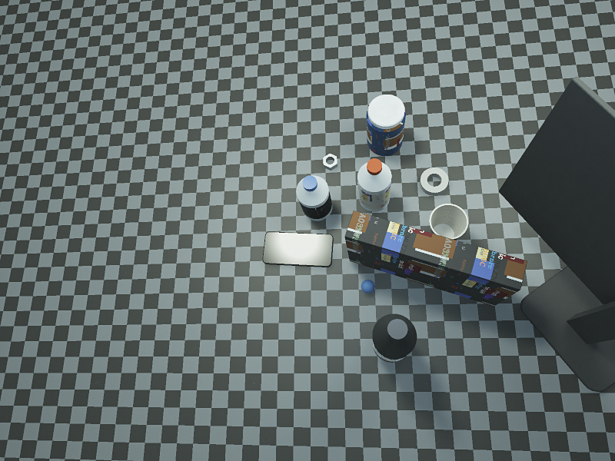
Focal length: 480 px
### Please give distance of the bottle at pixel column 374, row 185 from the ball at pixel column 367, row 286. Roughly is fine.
21 centimetres

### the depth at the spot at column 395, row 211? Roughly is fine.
109 centimetres

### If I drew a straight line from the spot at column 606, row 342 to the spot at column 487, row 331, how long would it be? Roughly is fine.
22 centimetres

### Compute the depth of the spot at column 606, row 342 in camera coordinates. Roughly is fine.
95 centimetres

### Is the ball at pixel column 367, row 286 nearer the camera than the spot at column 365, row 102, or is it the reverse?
the ball at pixel column 367, row 286

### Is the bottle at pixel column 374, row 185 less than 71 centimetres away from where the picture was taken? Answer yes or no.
no

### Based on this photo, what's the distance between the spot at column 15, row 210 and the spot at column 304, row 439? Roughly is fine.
91 centimetres

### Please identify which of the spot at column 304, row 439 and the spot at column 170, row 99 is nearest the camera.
the spot at column 304, row 439

